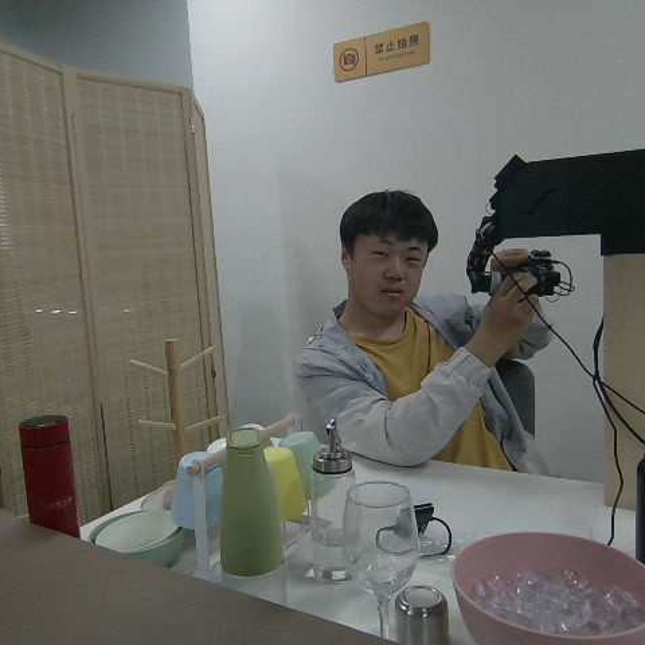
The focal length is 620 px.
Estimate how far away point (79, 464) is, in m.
1.69
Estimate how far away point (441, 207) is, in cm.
236.1
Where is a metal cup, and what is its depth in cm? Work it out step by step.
Location: (421, 605)
Edges: (397, 615), (448, 615)
Apparent span = 448 - 397 = 51 px
Real span ≈ 5.3 cm
Depth = focal length · real span / apparent span = 620 · 5.3 / 51 = 64.4 cm
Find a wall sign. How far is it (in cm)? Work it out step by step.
Location: (401, 47)
Edges: (334, 62), (428, 41)
Apparent span = √((428 - 334)² + (62 - 41)²) = 96 px
Real span ≈ 38.3 cm
Depth = focal length · real span / apparent span = 620 · 38.3 / 96 = 247.4 cm
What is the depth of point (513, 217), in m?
1.00
